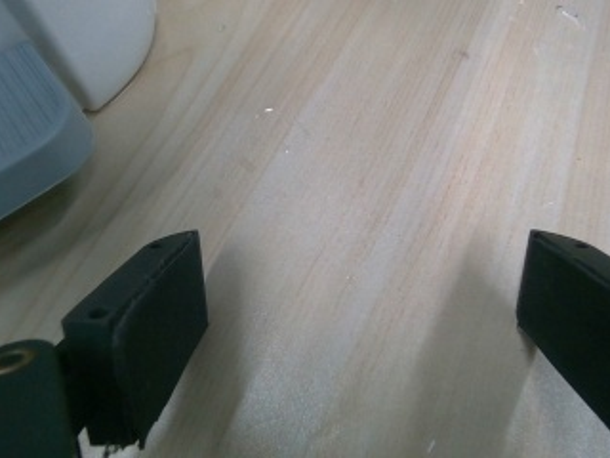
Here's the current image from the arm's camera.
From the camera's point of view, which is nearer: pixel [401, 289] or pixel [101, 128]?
pixel [401, 289]
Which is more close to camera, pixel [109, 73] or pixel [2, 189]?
pixel [2, 189]
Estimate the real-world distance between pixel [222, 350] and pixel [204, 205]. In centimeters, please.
4.0
